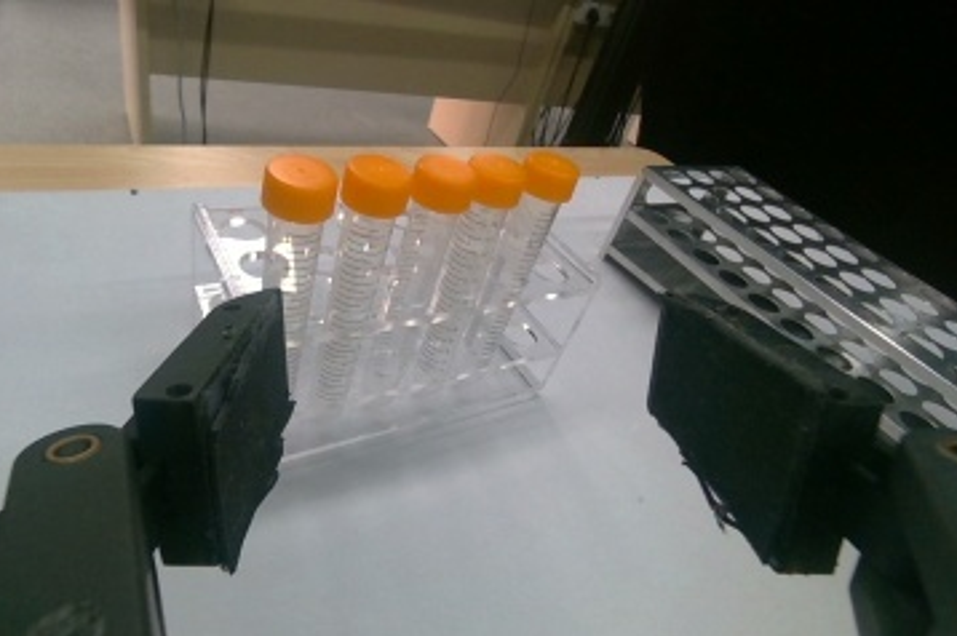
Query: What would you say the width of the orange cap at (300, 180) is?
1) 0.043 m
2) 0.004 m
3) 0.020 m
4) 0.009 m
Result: 3) 0.020 m
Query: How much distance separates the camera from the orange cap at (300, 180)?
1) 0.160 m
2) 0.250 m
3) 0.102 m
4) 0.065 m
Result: 1) 0.160 m
